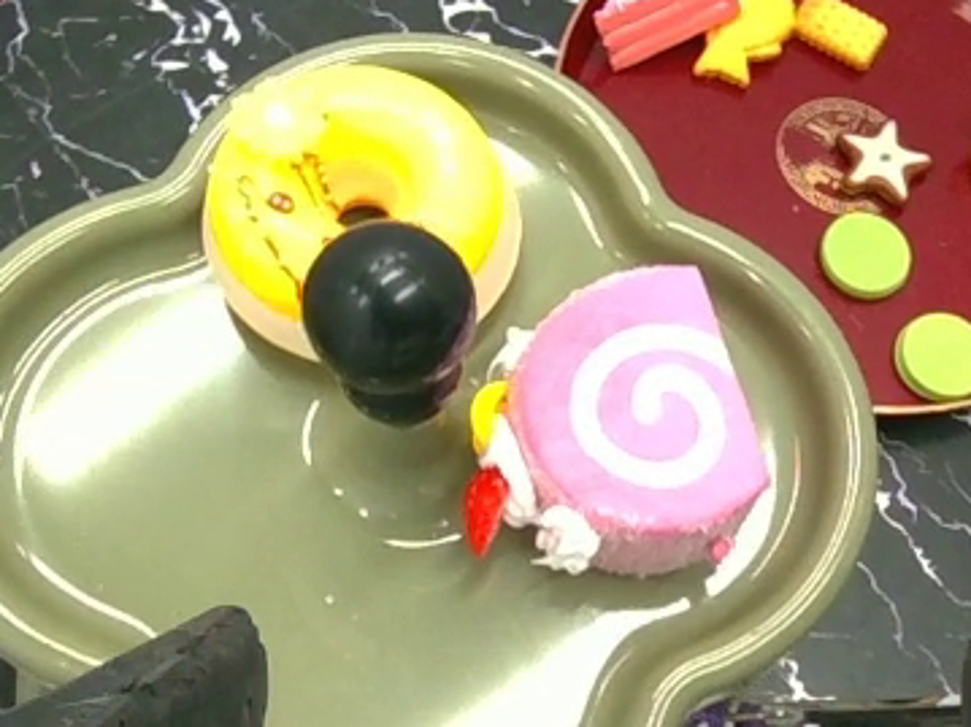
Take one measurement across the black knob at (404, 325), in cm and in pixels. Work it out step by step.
Real span: about 2.8 cm
Edge pixels: (300, 295), (466, 344)
Apparent span = sqrt((466 - 300)^2 + (344 - 295)^2) = 173 px
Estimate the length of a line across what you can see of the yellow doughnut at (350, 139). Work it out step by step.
Real span: about 6.5 cm
Edge pixels: (205, 239), (501, 166)
Apparent span = sqrt((501 - 205)^2 + (239 - 166)^2) = 305 px
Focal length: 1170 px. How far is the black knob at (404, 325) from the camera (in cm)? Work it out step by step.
Distance from the camera = focal length * real span / apparent span = 1170 * 2.8 / 173 = 18.9 cm
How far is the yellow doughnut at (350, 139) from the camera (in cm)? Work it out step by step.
Distance from the camera = focal length * real span / apparent span = 1170 * 6.5 / 305 = 24.9 cm
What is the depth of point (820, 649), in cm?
51.2
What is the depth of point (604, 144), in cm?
27.9
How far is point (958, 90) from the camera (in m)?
0.62
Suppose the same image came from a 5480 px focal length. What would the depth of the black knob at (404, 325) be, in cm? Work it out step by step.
Distance from the camera = focal length * real span / apparent span = 5480 * 2.8 / 173 = 88.7 cm
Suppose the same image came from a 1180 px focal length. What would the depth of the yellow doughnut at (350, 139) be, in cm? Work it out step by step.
Distance from the camera = focal length * real span / apparent span = 1180 * 6.5 / 305 = 25.1 cm
